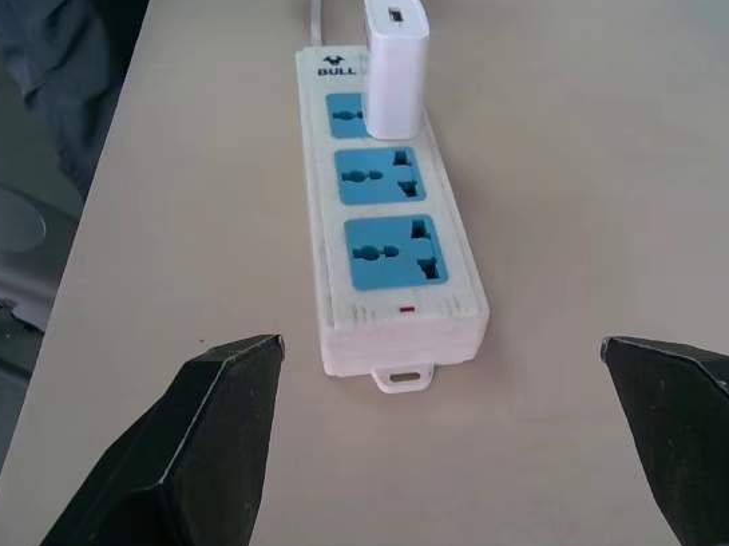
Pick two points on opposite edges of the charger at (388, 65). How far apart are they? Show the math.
Real size ≈ 2.2 cm
Endpoints: (367, 65), (424, 65)
Size in pixels = 424 − 367 = 57 px
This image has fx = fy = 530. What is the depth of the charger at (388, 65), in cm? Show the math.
Distance from the camera = focal length × real size / size in pixels = 530 × 2.2 / 57 = 20.5 cm
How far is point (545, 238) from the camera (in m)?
0.242
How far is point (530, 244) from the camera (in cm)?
23.9
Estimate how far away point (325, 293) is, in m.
0.179
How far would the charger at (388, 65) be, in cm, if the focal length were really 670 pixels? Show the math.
Distance from the camera = focal length × real size / size in pixels = 670 × 2.2 / 57 = 25.9 cm
